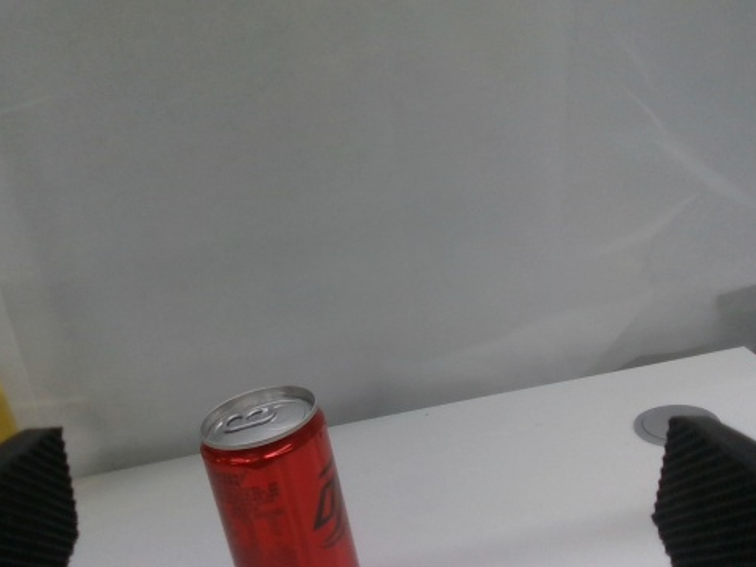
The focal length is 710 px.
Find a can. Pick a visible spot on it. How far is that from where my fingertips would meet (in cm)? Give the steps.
Where the fingertips would meet: at (377, 479), depth ≈ 11.9 cm
Can: at (277, 482), depth ≈ 29.5 cm
Forward = object depth − fingertip depth = 29.5 − 11.9 = 17.6 cm
Right of the fingertips ≈ -3.0 cm
Down from the fingertips ≈ 4.9 cm
Straight-line distance = √(forward² + right² + down²) = √(17.6² + (-3.0)² + 4.9²) = 18.5 cm
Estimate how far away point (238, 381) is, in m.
0.63
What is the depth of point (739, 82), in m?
0.58
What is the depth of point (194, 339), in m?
0.61
